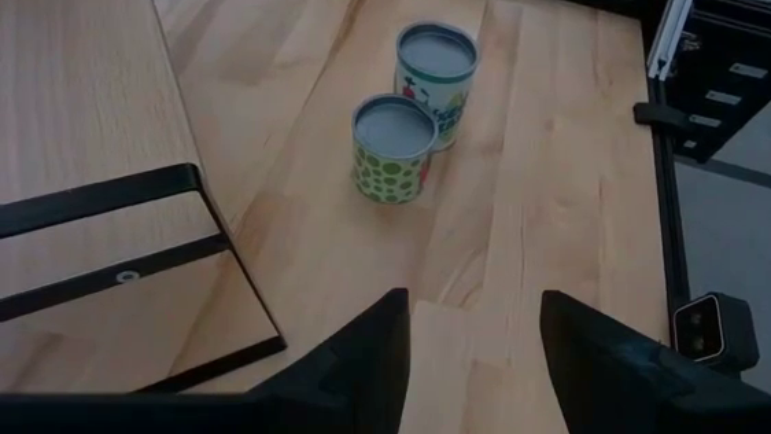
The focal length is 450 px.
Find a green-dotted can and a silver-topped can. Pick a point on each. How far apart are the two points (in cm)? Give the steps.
Green-dotted can: pixel (394, 127), depth ≈ 33.2 cm
Silver-topped can: pixel (436, 51), depth ≈ 34.1 cm
Difference across the image ≈ 6.8 cm
Depth difference = 34.1 - 33.2 = 0.9 cm
Straight-line distance = √(difference across the image² + depth difference²) = √(6.8² + 0.9²) = 6.9 cm
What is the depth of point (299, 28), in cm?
45.0
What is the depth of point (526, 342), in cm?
31.9
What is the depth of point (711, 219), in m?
1.53
